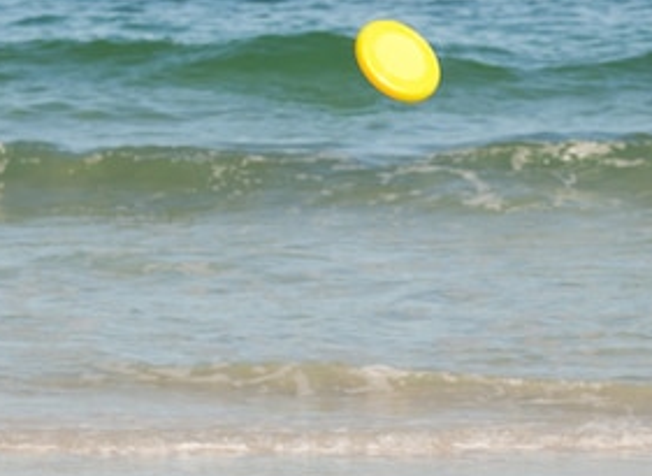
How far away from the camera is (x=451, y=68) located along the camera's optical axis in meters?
35.7

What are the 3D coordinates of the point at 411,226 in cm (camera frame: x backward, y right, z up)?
(-2280, 51, 7)

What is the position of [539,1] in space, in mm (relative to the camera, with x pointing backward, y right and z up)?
(-46949, 2596, 2878)

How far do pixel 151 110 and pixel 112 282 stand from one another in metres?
14.0

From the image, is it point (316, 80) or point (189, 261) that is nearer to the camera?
point (189, 261)

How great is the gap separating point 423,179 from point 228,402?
1069 centimetres

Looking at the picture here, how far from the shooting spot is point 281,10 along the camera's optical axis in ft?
147

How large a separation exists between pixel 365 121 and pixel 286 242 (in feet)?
29.9

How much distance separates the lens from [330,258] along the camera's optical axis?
67.4ft

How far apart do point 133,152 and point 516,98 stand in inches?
278

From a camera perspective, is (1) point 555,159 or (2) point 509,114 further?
(2) point 509,114

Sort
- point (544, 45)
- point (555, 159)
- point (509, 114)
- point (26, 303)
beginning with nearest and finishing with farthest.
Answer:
point (26, 303) → point (555, 159) → point (509, 114) → point (544, 45)

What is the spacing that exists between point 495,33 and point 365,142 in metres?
11.8

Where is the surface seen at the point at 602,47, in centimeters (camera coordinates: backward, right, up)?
(-3842, 275, 189)

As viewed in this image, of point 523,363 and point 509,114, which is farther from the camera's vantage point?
point 509,114

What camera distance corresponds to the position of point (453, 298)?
723 inches

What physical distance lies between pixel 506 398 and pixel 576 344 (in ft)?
4.82

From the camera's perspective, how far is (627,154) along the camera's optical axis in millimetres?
26611

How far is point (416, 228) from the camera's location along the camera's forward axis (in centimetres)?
2260

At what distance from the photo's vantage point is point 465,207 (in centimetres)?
2375

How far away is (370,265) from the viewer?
20.2m

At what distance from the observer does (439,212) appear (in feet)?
77.3

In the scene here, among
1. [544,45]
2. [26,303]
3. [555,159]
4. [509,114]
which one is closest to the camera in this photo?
[26,303]
